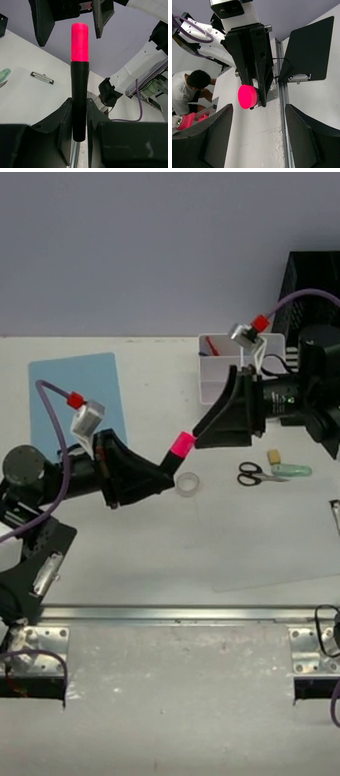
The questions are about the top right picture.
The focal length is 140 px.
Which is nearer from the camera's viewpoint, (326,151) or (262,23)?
(326,151)

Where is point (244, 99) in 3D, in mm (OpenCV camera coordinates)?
(-12, 16, 146)

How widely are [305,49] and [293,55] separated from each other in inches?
2.50

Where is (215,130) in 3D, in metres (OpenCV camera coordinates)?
(-0.026, 0.029, 0.087)

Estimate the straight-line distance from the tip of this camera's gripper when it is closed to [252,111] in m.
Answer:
0.527

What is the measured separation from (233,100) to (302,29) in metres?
0.543

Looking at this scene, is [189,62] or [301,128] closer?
[301,128]

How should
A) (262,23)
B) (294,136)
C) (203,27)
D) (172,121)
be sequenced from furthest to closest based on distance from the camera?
(172,121) → (262,23) → (203,27) → (294,136)

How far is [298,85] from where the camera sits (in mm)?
544

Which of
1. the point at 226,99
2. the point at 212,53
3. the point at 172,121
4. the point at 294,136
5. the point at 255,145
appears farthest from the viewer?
the point at 172,121

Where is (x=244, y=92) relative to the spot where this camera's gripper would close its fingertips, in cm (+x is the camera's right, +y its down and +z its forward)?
(-1.5, -1.6, -0.1)

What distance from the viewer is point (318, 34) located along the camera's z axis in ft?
1.904

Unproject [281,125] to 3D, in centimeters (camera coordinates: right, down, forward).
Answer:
(9.8, 15.4, 51.2)

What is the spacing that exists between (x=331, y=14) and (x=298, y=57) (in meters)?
0.230

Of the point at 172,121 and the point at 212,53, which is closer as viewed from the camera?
the point at 212,53

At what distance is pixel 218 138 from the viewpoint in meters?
0.093

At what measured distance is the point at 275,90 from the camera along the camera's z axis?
1.997ft

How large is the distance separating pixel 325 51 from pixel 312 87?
15.3 centimetres

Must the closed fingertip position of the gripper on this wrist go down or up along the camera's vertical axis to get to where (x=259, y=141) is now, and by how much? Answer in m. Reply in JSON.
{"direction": "down", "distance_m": 0.209}

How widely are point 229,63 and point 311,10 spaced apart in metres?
0.471

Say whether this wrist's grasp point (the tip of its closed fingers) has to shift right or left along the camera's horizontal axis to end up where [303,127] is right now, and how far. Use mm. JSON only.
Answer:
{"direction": "right", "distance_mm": 25}

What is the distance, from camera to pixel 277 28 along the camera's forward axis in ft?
2.424

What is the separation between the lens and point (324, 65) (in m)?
0.497

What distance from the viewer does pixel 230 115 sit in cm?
13.2

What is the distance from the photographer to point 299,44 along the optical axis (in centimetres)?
63.9

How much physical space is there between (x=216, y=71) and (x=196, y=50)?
226.5 cm

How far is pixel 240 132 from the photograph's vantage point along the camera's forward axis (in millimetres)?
660
